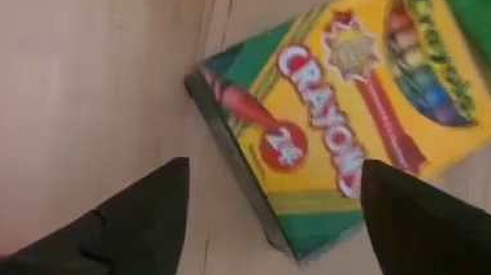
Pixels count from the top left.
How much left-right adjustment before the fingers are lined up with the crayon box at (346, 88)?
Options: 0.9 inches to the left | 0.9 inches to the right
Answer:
0.9 inches to the right
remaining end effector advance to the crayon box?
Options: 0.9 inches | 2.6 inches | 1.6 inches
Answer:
1.6 inches
